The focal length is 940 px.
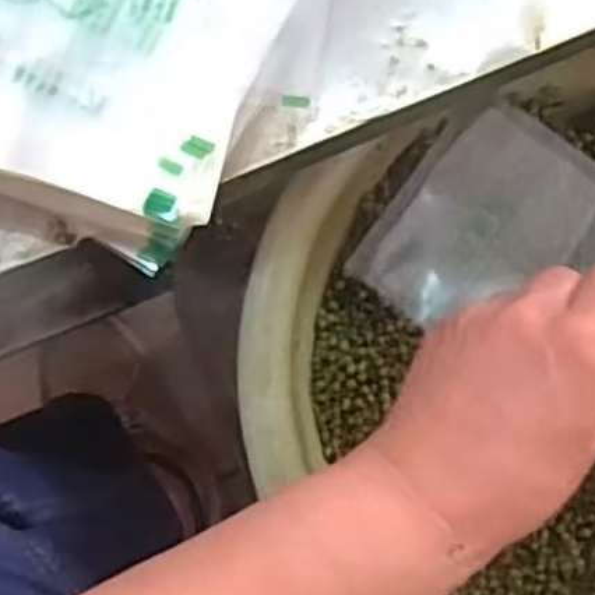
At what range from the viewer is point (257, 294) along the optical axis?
45.4cm

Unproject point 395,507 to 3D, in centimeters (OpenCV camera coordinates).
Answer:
(3.4, 7.2, 31.9)

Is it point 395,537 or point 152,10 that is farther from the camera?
point 152,10

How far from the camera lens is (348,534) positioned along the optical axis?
0.314 m

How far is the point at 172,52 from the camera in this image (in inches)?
13.71

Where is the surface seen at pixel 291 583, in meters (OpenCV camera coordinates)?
(-0.002, 0.095, 0.308)

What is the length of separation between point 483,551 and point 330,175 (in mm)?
208

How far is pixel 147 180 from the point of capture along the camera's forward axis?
0.336 m

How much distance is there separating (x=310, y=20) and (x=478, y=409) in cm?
15.9

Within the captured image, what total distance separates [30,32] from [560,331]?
220 mm

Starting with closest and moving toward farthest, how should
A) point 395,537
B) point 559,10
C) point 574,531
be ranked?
point 395,537
point 559,10
point 574,531

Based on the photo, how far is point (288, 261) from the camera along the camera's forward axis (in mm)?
456

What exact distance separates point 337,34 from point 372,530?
0.666 ft

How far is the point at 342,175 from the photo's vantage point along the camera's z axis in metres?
0.467

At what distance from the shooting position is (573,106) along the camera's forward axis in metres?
0.529

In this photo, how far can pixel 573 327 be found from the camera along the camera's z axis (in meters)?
0.330

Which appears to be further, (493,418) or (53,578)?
(53,578)

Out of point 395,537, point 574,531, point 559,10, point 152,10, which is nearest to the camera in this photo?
point 395,537

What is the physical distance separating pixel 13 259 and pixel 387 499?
0.179 meters

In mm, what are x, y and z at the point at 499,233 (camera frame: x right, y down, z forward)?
(97, -30, 448)

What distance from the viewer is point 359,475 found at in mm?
326
